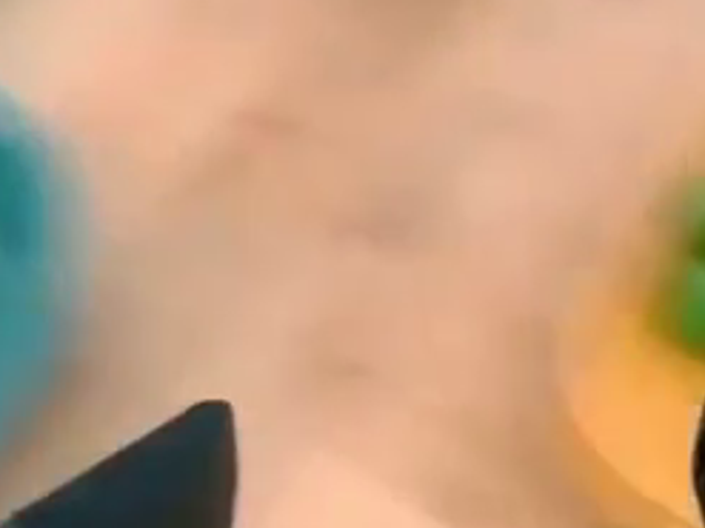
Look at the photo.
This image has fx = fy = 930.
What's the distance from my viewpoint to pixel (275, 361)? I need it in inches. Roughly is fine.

around 12 in

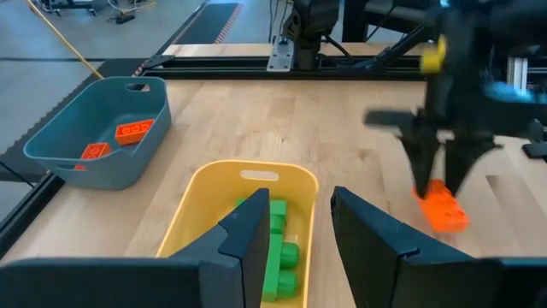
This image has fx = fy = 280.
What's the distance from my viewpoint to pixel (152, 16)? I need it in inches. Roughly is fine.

around 131 in

